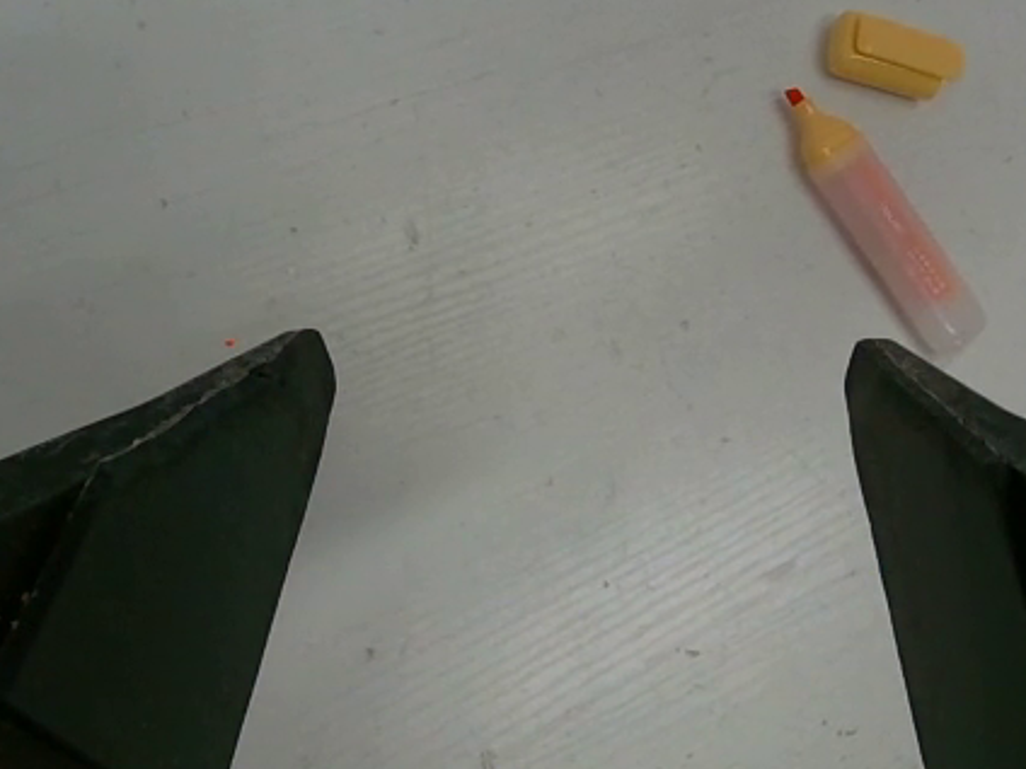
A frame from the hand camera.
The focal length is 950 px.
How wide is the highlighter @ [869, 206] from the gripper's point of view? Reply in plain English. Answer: The real-world width of the highlighter @ [869, 206] is close to 2.4 centimetres.
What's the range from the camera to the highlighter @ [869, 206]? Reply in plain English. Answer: Relative to the camera, the highlighter @ [869, 206] sits at a depth of 31.5 centimetres.
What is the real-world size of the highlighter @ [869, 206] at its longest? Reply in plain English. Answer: The length of the highlighter @ [869, 206] is about 10.4 centimetres.
